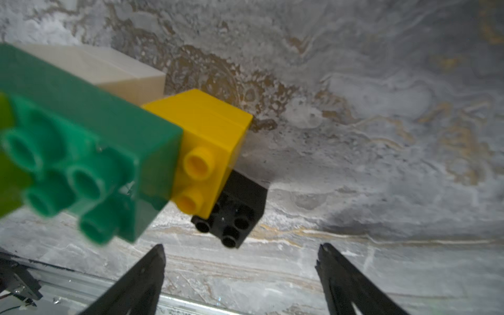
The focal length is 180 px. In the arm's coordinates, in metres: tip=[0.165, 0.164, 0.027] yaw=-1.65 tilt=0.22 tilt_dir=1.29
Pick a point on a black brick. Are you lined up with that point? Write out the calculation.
Black brick: at (235, 215)
Spot straight below the gripper: (246, 249)
Gap right in the picture ≈ -0.006 m
Gap up in the picture ≈ 0.022 m
Picture right, in the arm's axes = (cos(yaw), sin(yaw)) = (cos(-1.65), sin(-1.65)) = (-0.079, -0.997)
Picture up, in the arm's axes = (-sin(yaw), cos(yaw)) = (0.997, -0.079)
Move = gap right × picture right + gap up × picture up = -0.006 × (-0.079, -0.997) + 0.022 × (0.997, -0.079) = (0.022, 0.004) m
Goal = tip + move = (0.165, 0.164) + (0.022, 0.004) = (0.187, 0.168) m
Distance to move = √(0.022² + 0.004²) = 0.022 m
Lined up (within 0.02 m)? 0.022 ≥ 0.02, so no
